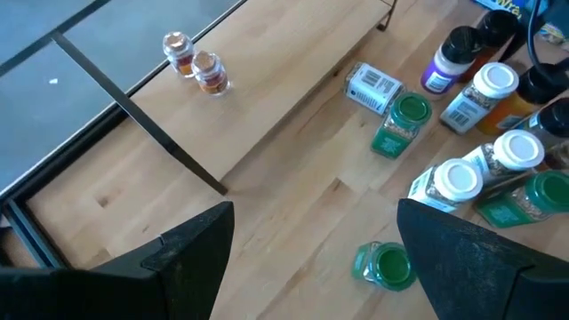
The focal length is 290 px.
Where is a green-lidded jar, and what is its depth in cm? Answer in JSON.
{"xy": [407, 116], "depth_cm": 33.2}
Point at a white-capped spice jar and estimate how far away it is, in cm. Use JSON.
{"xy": [502, 158], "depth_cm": 31.2}
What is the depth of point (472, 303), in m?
0.069
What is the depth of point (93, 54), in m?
1.628
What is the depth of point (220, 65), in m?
0.386
